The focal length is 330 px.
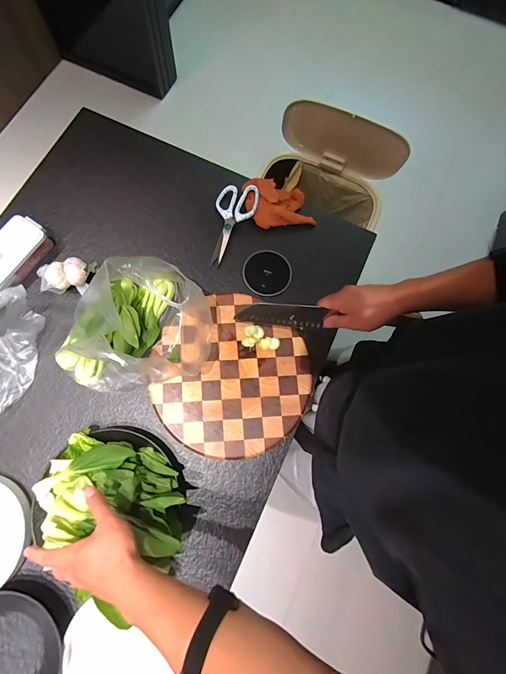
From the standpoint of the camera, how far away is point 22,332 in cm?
61.3

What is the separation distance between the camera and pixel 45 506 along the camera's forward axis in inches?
21.39

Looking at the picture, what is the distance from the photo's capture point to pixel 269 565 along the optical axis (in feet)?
4.313

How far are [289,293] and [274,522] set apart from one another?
1.056 metres

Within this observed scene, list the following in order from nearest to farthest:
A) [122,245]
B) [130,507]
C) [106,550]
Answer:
[106,550]
[130,507]
[122,245]

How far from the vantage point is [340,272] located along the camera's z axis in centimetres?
77.1

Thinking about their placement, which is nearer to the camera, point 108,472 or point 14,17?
point 108,472

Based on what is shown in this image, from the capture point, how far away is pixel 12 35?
55.09 inches

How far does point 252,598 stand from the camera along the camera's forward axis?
1245mm

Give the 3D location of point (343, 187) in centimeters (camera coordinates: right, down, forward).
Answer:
(26.8, -45.3, 97.7)

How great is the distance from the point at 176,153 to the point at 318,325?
56.4 cm

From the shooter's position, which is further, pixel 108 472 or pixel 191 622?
pixel 108 472

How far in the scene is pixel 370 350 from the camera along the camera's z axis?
600 mm

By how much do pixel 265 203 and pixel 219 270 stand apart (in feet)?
0.594

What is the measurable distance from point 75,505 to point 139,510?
9.6 cm

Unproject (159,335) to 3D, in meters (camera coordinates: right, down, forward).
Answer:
(-0.189, -0.005, 0.643)

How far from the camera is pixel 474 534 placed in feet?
0.737

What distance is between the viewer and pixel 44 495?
1.811 ft

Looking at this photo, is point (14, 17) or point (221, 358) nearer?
point (221, 358)

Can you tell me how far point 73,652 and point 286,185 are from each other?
112.8 centimetres

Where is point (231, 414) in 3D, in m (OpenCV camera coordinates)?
(-0.046, 0.147, 0.646)

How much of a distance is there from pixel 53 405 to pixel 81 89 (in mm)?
1952

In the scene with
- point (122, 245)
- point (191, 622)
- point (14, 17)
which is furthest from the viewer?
point (14, 17)
